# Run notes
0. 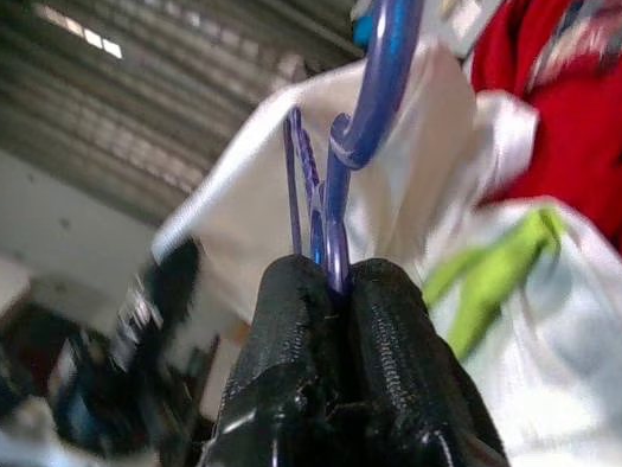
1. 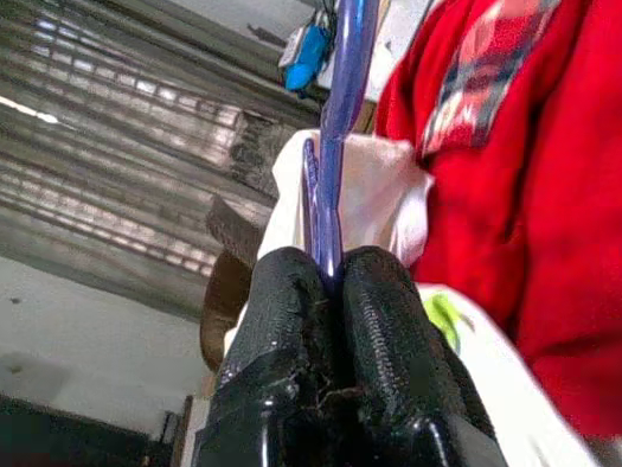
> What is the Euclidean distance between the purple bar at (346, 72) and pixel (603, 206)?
Around 151 millimeters
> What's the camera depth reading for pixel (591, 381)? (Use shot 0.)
Around 193 millimeters
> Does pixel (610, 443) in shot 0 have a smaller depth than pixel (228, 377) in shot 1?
No
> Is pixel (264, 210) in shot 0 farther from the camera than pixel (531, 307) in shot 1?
Yes
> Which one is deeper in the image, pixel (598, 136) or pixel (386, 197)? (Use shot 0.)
Pixel (386, 197)
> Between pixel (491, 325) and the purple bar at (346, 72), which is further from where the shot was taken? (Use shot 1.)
Pixel (491, 325)
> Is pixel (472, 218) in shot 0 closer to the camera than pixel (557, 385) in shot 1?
No
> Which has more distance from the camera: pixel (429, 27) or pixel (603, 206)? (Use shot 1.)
Pixel (429, 27)
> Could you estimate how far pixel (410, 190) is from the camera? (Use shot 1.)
Around 273 millimeters
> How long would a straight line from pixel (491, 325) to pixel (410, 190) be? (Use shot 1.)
Around 100 millimeters
